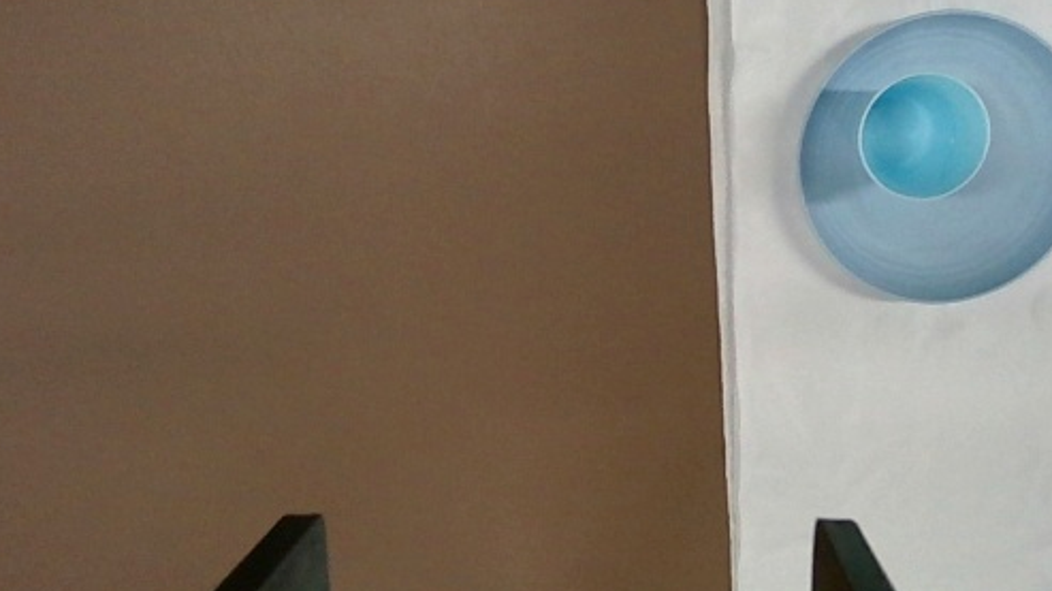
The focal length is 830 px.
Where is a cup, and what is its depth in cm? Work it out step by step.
Position in the image: (925, 135)
Edge pixels: (858, 137), (989, 137)
Span in the image = 989 − 858 = 131 px
Actual span ≈ 8.8 cm
Distance from the camera = focal length × actual span / span in the image = 830 × 8.8 / 131 = 55.8 cm
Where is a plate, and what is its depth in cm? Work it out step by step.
Position in the image: (1025, 199)
Edge pixels: (945, 11), (945, 301)
Span in the image = 301 − 11 = 290 px
Actual span ≈ 19.9 cm
Distance from the camera = focal length × actual span / span in the image = 830 × 19.9 / 290 = 57.0 cm
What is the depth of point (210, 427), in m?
0.65
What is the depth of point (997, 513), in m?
0.63
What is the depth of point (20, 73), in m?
0.59
